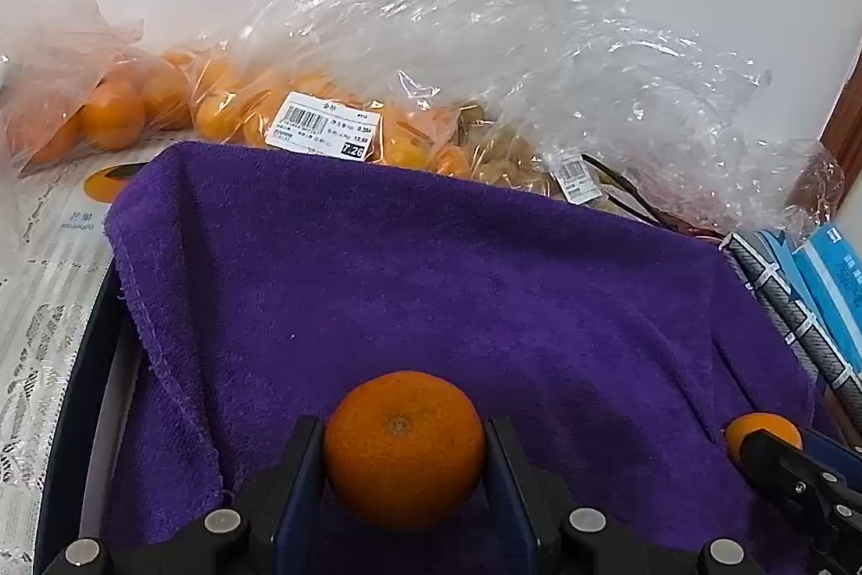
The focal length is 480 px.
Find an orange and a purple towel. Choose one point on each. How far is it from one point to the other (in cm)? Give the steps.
Orange: at (403, 449), depth ≈ 10.3 cm
Purple towel: at (411, 273), depth ≈ 21.1 cm
Difference in the image plane ≈ 4.6 cm
Depth difference = 21.1 − 10.3 = 10.8 cm
Straight-line distance = √(difference in the image plane² + depth difference²) = √(4.6² + 10.8²) = 11.7 cm
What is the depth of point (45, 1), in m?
0.14
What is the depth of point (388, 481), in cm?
10.1
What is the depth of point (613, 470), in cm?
16.1
